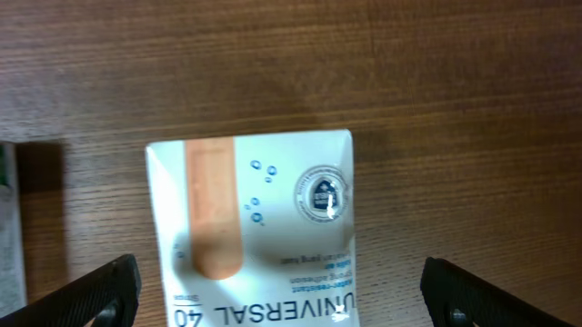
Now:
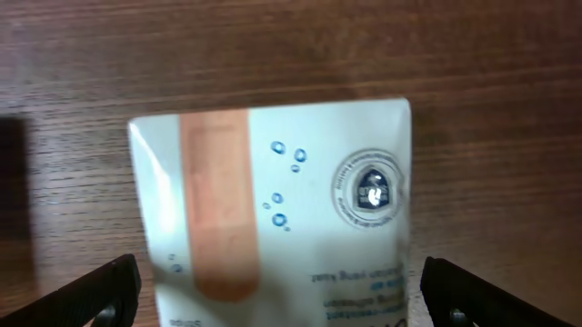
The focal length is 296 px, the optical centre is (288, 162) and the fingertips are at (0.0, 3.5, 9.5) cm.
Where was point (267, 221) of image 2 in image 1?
[248, 218]
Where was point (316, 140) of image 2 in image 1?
[283, 159]
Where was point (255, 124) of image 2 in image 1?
[239, 148]
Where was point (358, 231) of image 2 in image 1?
[314, 225]
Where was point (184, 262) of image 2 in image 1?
[185, 250]
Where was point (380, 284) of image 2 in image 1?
[332, 265]
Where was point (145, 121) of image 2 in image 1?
[159, 145]
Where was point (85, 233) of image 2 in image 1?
[109, 236]
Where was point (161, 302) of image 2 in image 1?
[166, 282]
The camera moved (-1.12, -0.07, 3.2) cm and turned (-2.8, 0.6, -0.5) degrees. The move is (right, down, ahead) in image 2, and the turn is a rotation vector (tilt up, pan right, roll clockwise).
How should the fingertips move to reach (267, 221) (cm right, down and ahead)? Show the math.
In image 1: (248, 218)
Lens distortion: small
With the camera's turn undone = (248, 218) rotated by (2.8, -0.6, 0.5) degrees = (245, 203)
Parallax in x = 245 - 267 = -22 px
Pixels from centre = 245 - 288 = -43 px
Depth = (focal length · move right - pixels from centre · move ahead) / parallax = (296 · (-1.12) - (-43) · 3.2) / (-22) = (-331.52 - (-137.6)) / (-22) = -193.92 / (-22) = 8.8 cm
Right of the camera = (x - centre x) · depth / focal length = (267 - 288) · 8.8 / 296 = -0.6 cm
Down from the camera = (y - centre y) · depth / focal length = (221 - 162) · 8.8 / 296 = 1.8 cm
Offset = (right, down, depth) - fingertips = (-0.6, 1.8, 8.8) - (0.0, 3.5, 9.5) = (-0.6, -1.7, -0.7) cm
Would closing now pinch that exact spot? no
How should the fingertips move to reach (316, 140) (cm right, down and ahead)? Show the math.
In image 1: (283, 159)
Lens distortion: small
With the camera's turn undone = (283, 159) rotated by (2.8, -0.6, 0.5) degrees = (280, 144)
Parallax in x = 280 - 316 = -36 px
Pixels from centre = 280 - 288 = -8 px
Depth = (focal length · move right - pixels from centre · move ahead) / parallax = (296 · (-1.12) - (-8) · 3.2) / (-36) = (-331.52 - (-25.6)) / (-36) = -305.92 / (-36) = 8.5 cm
Right of the camera = (x - centre x) · depth / focal length = (316 - 288) · 8.5 / 296 = 0.8 cm
Down from the camera = (y - centre y) · depth / focal length = (140 - 162) · 8.5 / 296 = -0.6 cm
Offset = (right, down, depth) - fingertips = (0.8, -0.6, 8.5) - (0.0, 3.5, 9.5) = (0.8, -4.1, -1.0) cm
Would closing now pinch that exact spot? no
